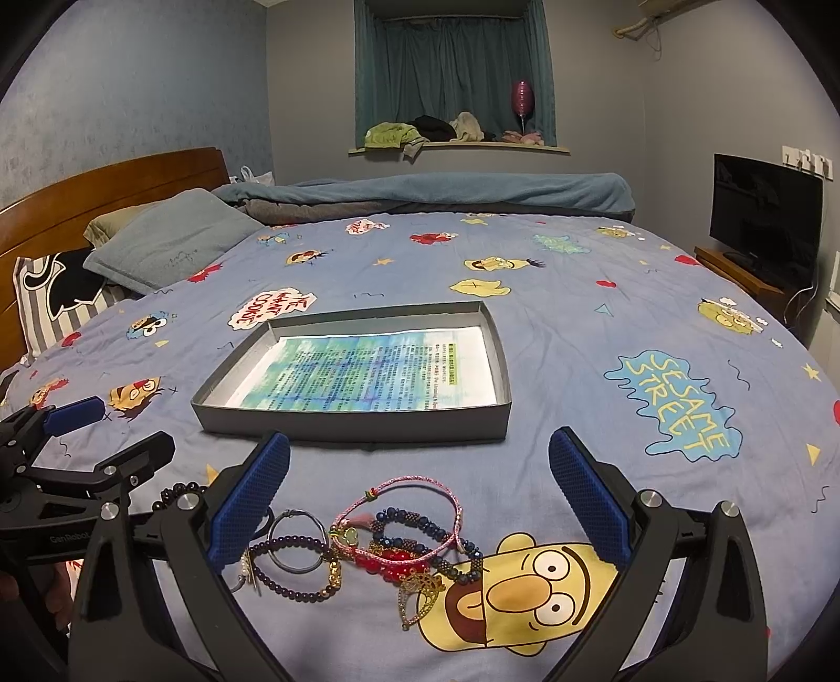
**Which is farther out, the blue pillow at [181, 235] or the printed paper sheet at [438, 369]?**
The blue pillow

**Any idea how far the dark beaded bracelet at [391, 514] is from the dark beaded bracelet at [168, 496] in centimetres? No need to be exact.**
21 centimeters

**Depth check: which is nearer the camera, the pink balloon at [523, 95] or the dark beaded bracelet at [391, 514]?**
The dark beaded bracelet

